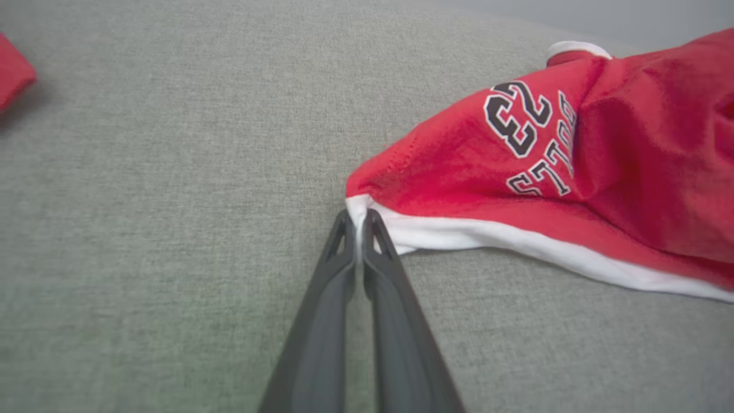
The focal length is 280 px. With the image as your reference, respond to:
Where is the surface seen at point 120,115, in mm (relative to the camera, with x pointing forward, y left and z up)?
(130, 118, 40)

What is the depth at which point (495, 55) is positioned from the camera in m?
0.22

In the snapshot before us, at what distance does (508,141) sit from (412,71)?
9.3 cm

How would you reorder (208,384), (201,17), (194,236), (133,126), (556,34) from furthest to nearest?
(556,34) → (201,17) → (133,126) → (194,236) → (208,384)

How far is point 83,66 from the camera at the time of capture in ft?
0.47

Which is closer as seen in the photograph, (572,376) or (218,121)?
(572,376)

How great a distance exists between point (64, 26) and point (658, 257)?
36.1cm

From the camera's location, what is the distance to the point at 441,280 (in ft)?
0.38

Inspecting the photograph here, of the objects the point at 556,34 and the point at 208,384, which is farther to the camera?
the point at 556,34

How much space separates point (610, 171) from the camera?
13.2 cm

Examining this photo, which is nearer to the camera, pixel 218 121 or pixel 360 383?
pixel 360 383

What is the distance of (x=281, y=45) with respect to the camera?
18.0 cm

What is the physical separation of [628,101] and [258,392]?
7.40 inches

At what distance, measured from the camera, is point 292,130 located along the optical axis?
141 millimetres

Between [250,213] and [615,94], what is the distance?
17.3cm

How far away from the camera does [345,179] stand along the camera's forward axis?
13.0 cm

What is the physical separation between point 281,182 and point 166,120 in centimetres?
6.6

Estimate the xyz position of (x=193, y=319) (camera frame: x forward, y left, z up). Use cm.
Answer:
(9.4, 5.9, -4.1)

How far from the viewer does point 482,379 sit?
10.1 centimetres

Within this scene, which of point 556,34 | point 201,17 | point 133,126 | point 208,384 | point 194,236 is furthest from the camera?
point 556,34

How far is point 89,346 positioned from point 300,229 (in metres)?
0.08

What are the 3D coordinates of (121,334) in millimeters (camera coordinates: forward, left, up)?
(89, 80, -44)

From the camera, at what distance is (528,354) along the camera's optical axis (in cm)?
10.8
